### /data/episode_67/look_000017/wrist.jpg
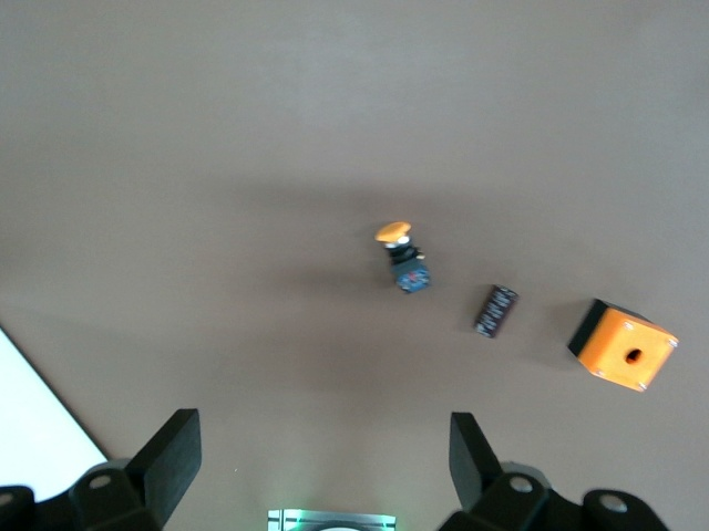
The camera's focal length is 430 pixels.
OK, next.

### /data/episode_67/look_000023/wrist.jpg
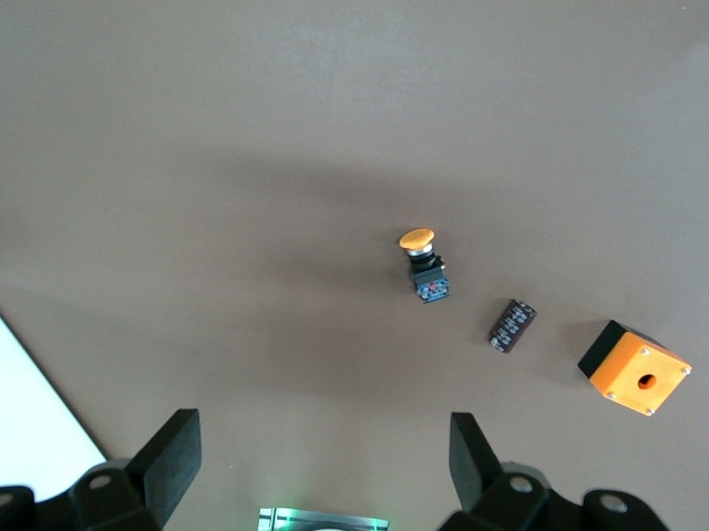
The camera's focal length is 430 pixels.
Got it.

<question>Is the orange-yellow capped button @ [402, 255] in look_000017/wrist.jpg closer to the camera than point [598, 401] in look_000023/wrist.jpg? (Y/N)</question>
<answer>Y</answer>
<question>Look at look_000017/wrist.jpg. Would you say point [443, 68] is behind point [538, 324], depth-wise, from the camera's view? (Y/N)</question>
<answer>N</answer>
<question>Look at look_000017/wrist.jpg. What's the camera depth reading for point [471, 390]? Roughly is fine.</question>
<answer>around 58cm</answer>
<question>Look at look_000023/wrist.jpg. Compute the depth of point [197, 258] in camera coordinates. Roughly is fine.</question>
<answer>around 50cm</answer>
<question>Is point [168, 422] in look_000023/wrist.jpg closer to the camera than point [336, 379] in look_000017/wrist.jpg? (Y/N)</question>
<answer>Y</answer>
